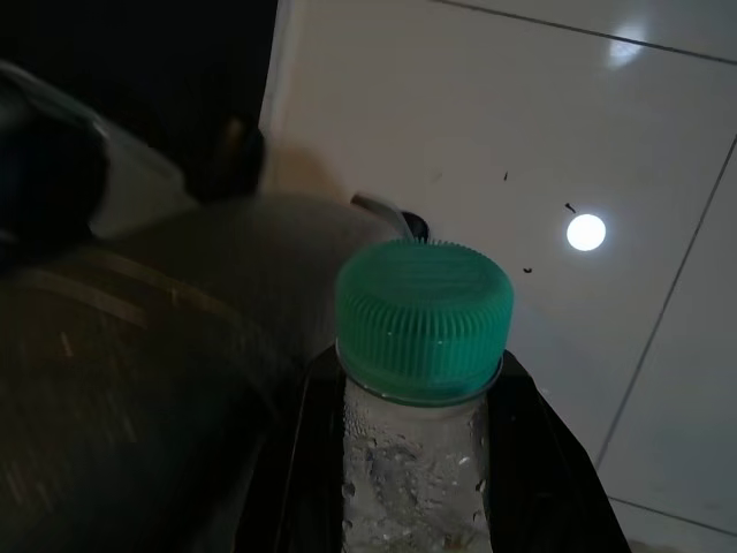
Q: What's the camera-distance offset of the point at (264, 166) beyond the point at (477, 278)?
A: 23.0 in
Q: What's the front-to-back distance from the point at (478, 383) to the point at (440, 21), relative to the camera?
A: 20.1 in
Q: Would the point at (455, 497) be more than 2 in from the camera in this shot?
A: yes
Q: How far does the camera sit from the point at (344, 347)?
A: 2.9 in
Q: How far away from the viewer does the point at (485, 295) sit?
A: 2.7 in
